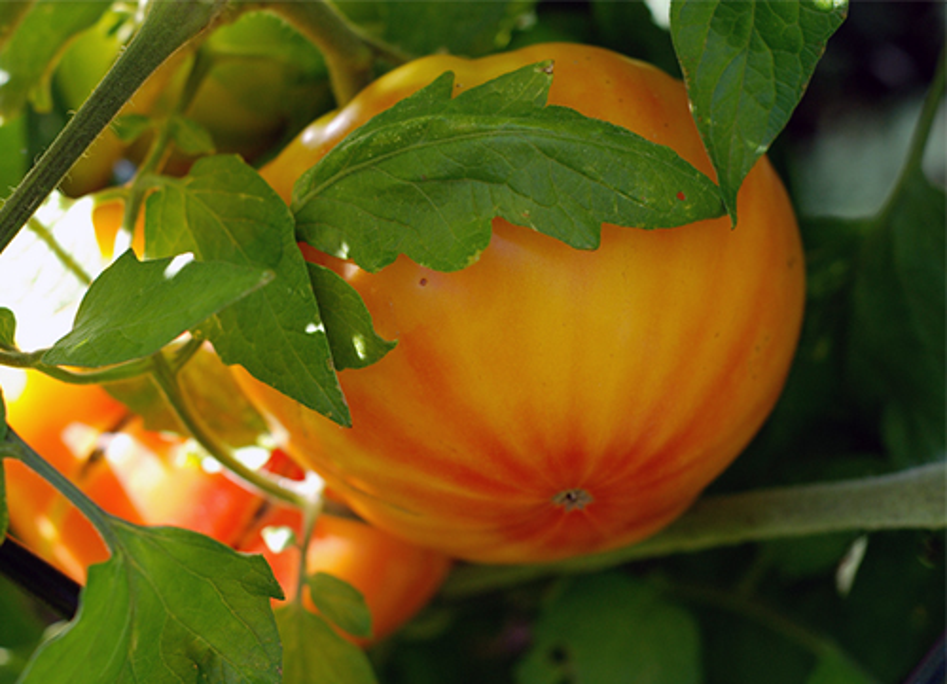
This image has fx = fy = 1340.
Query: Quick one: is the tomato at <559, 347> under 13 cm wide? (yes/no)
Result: Yes.
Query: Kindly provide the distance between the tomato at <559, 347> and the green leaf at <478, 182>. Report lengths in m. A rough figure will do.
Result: About 0.03 m apart.
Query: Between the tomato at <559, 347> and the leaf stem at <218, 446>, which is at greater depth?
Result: Farther: the leaf stem
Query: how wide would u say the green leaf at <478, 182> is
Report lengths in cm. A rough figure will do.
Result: 3 cm wide.
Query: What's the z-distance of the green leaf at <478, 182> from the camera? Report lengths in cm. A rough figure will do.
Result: 21 cm, roughly.
